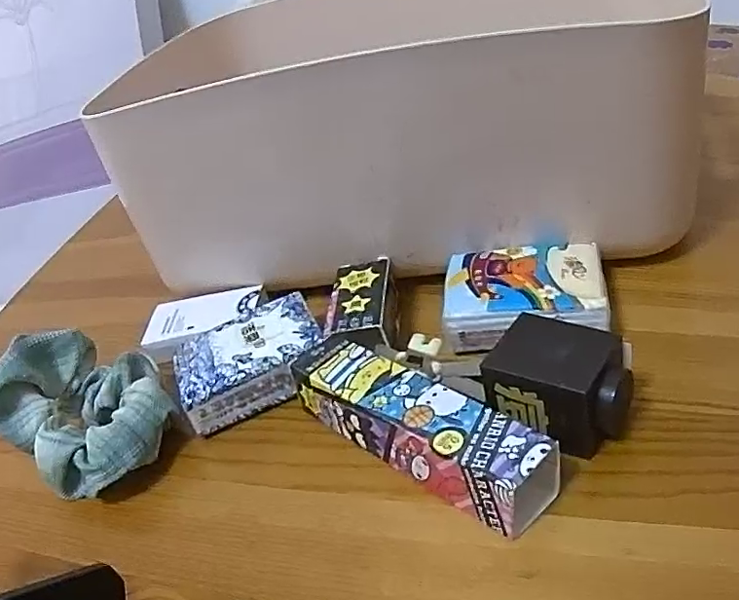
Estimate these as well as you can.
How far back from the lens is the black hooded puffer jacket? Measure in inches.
black hooded puffer jacket not visible
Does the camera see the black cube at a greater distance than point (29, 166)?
nope
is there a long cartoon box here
yep
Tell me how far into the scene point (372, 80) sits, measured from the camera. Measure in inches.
11.0
